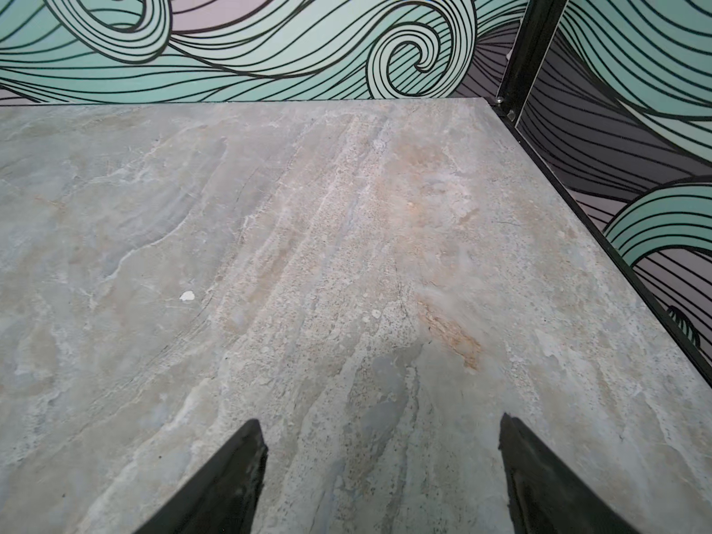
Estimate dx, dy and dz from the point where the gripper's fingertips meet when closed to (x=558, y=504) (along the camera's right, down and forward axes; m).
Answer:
(0.037, -0.002, -0.033)

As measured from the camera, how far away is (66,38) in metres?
0.346

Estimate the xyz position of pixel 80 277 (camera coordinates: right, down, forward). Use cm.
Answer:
(-18.1, 0.6, 21.0)

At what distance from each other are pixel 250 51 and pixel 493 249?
35.8cm

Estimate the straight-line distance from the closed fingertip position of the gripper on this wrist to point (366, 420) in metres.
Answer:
0.072

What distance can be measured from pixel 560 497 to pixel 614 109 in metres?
0.375

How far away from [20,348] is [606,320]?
36.6 centimetres

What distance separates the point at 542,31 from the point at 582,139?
14.6 centimetres

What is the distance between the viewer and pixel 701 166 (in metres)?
0.228

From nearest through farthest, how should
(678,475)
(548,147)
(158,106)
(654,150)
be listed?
(678,475) < (654,150) < (158,106) < (548,147)

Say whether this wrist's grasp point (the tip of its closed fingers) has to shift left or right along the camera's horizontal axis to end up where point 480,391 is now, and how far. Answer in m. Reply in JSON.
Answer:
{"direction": "right", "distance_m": 0.066}

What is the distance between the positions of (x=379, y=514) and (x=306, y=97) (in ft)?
1.416

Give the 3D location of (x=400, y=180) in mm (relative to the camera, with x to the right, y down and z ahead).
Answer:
(44, -78, 288)

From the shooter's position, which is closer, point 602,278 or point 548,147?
point 602,278

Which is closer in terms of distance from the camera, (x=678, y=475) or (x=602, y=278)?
(x=678, y=475)

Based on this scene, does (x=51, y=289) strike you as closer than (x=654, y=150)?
Yes

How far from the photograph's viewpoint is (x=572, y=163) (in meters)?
0.342

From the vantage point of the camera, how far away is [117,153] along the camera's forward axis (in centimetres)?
29.2

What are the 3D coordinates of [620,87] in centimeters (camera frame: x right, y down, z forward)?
(26.6, -16.8, 28.2)

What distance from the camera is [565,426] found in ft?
0.530

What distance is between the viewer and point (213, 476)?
73 millimetres

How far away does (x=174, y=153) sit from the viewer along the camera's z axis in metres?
0.297

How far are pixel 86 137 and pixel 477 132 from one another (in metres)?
0.407

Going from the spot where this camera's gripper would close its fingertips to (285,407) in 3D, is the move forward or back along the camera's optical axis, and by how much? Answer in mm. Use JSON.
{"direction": "forward", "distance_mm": 70}

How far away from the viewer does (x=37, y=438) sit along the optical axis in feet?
0.509

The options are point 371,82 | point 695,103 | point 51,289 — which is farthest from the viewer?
point 371,82

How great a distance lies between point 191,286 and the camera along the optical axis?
0.209 metres
